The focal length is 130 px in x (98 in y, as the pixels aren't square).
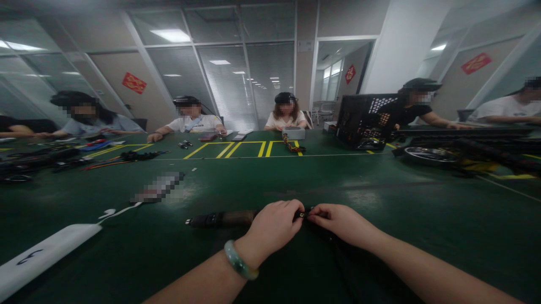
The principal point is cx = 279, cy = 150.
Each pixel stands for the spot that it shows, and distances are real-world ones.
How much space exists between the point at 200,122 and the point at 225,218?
134.9 centimetres

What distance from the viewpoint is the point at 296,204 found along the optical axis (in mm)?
286

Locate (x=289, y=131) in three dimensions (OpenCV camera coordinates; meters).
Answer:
(0.068, -0.175, 0.893)

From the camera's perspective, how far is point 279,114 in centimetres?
131.2

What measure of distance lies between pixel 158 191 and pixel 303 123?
3.910ft

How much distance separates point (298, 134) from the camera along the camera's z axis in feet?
2.962

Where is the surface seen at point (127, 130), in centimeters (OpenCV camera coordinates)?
(-169.9, -31.0, 144.7)

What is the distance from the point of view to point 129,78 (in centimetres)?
242.6

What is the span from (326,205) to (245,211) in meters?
0.186

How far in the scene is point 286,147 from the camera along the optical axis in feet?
2.584

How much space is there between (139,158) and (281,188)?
0.788 m

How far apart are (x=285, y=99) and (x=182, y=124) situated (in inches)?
41.60

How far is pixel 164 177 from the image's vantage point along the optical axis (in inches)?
18.81

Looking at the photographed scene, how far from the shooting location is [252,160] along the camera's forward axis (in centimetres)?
64.4

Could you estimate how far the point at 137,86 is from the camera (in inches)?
104.56

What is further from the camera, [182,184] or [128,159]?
[128,159]

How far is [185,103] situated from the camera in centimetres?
114.9

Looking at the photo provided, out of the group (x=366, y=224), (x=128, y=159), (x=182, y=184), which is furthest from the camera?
(x=128, y=159)

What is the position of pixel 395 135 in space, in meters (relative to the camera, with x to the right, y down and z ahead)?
(0.751, -0.134, 0.846)

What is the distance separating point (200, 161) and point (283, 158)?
417 millimetres

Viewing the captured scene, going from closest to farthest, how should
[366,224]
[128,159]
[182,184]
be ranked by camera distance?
[366,224]
[182,184]
[128,159]

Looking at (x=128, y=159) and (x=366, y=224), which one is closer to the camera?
(x=366, y=224)
